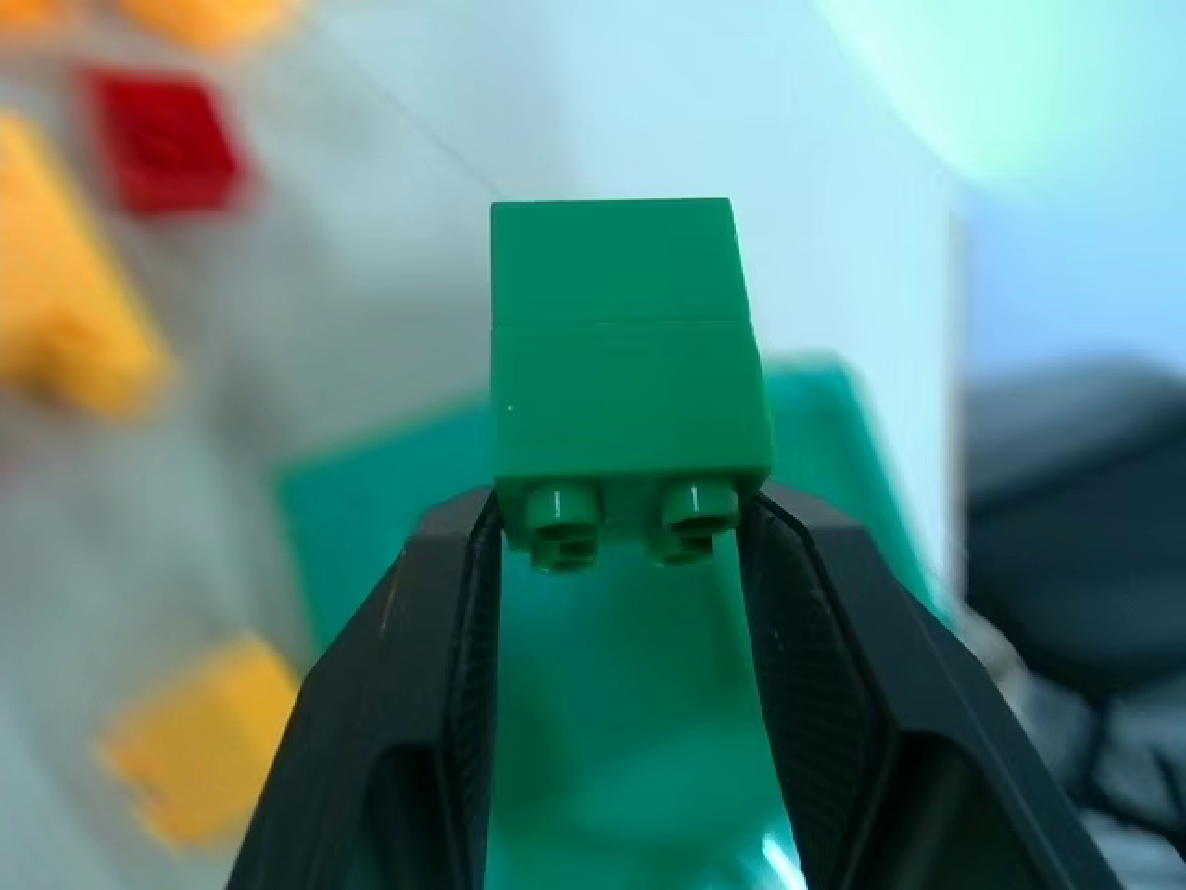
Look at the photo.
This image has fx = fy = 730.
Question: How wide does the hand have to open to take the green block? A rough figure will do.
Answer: 34 millimetres

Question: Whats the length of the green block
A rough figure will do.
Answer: 48 millimetres

